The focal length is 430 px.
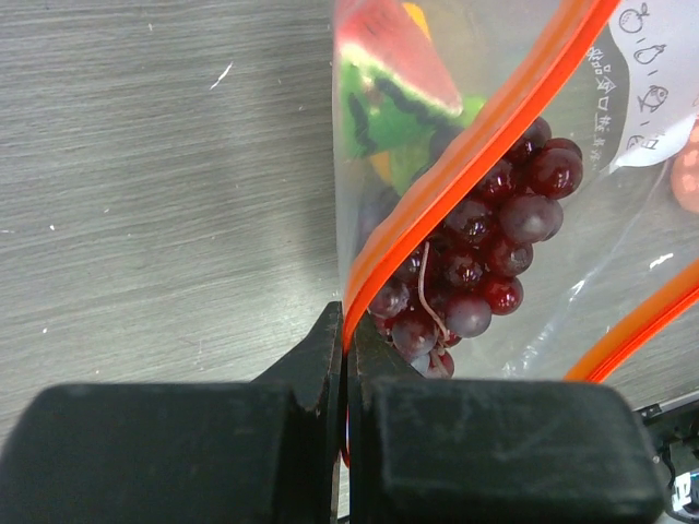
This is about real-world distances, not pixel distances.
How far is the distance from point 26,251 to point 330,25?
27.4 cm

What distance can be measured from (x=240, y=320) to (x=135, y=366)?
83 mm

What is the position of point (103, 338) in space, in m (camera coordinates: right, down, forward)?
(-0.179, 0.055, 0.308)

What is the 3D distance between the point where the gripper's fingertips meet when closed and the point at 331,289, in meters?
0.20

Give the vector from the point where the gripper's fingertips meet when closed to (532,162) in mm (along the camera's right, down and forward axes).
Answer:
(74, -57, 19)

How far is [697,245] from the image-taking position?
0.46 m

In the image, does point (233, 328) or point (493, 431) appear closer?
point (493, 431)

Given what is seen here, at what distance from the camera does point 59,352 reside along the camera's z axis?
0.30 m

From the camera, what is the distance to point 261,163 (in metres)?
0.32

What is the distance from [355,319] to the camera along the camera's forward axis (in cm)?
12.1

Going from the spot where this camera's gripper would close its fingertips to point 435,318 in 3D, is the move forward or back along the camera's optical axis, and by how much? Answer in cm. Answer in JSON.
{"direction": "forward", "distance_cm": 3.2}

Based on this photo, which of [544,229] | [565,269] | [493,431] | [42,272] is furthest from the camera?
[565,269]

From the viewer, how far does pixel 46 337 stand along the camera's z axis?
0.30 m

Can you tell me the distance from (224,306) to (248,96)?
0.16 metres

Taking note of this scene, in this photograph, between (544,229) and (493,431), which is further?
(544,229)

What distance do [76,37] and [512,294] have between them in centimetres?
32.1

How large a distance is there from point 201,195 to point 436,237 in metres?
0.20

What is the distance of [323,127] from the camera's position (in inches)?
13.11

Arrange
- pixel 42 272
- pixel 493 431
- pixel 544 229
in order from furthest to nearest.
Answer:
pixel 42 272
pixel 544 229
pixel 493 431

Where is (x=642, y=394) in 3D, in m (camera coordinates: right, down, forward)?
(0.307, 0.137, 0.442)

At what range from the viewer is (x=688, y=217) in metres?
0.45

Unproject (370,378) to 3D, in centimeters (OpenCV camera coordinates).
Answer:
(0.4, 2.2, 8.4)

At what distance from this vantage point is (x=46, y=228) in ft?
0.96

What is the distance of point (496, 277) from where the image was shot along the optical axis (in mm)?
174

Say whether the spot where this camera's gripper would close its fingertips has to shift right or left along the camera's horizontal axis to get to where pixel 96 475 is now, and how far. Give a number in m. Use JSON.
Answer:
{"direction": "left", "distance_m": 0.016}

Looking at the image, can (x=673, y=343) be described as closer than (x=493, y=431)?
No

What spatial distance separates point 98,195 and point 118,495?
0.32 metres
